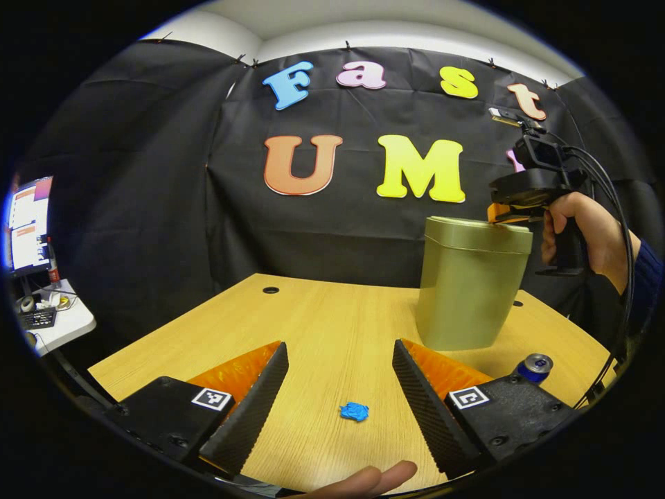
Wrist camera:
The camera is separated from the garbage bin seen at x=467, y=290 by 31.6 cm.
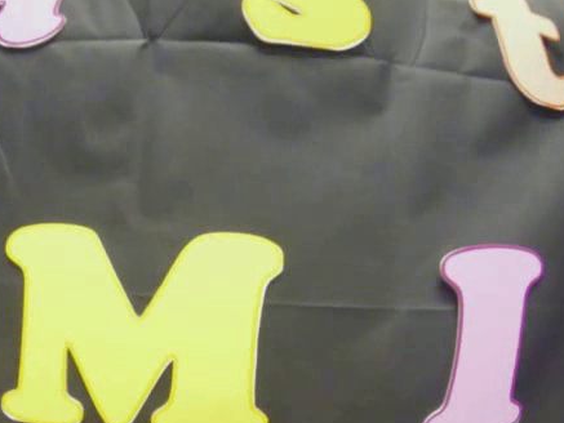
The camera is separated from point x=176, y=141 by 50.4 cm.
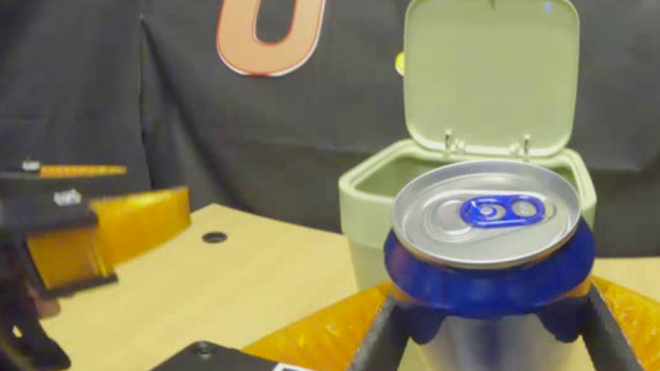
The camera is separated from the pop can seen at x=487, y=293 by 9.5 cm.
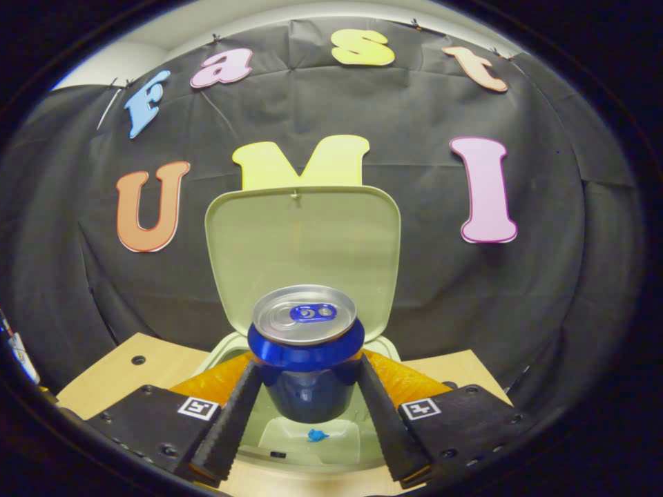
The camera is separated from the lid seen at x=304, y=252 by 20.7 cm.
